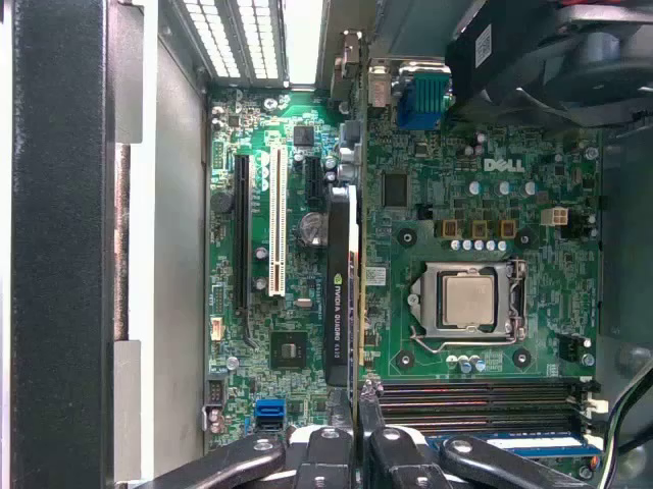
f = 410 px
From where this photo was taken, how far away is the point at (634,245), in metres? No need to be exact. Depth: 0.24 metres.
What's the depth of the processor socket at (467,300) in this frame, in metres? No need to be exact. Estimated at 0.25 metres.
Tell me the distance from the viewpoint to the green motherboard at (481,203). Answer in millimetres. I'd say 252 millimetres.
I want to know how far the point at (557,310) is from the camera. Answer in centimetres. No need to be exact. I'd estimate 26 centimetres.
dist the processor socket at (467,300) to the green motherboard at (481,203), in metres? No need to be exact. 0.06 metres
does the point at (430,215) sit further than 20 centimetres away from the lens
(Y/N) Y.
